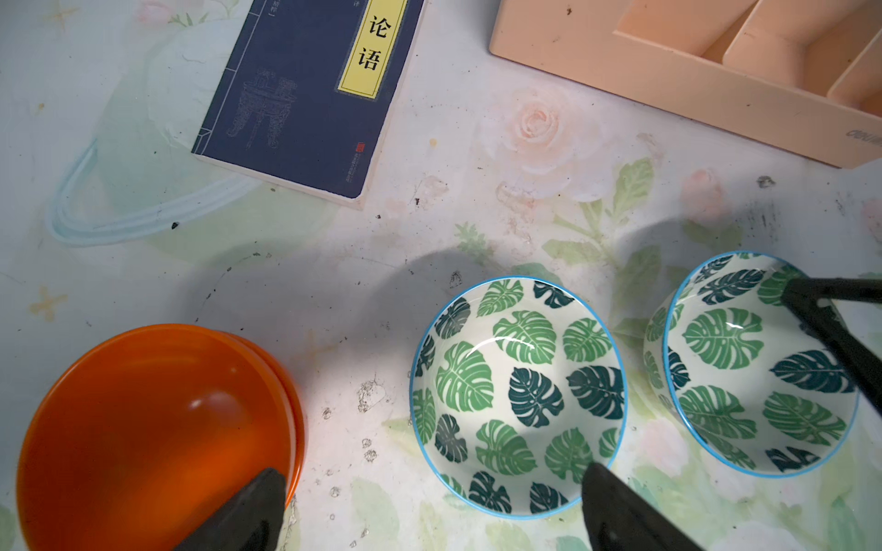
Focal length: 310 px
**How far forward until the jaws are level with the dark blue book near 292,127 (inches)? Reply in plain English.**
To be level with the dark blue book near 292,127, the gripper must still advance 7.4 inches.

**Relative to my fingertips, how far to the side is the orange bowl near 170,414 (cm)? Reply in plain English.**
The lateral move that lines the hand up with the orange bowl near 170,414 is 15.0 centimetres to the left.

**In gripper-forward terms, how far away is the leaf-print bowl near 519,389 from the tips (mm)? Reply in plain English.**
The remaining forward travel before the fingers are even with the leaf-print bowl near 519,389 is 101 millimetres.

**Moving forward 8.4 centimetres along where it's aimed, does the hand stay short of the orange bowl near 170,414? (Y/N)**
N

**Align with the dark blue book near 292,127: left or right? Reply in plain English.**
The side of the gripper that the dark blue book near 292,127 is on is the left.

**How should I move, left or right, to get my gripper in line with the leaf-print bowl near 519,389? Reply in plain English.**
With the gripper as reference, the leaf-print bowl near 519,389 sits to the right.

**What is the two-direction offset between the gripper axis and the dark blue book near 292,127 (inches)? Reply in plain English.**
To center the dark blue book near 292,127 on the tool axis, the gripper moves 4.0 inches to the left and 3.3 inches up.

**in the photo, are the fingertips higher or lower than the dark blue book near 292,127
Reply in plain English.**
In the photo, the fingertips appear lower than the dark blue book near 292,127.

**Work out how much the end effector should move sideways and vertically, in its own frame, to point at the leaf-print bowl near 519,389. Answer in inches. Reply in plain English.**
To line the gripper up with the leaf-print bowl near 519,389 in its own frame, it should move 2.4 inches to the right and 2.7 inches down.

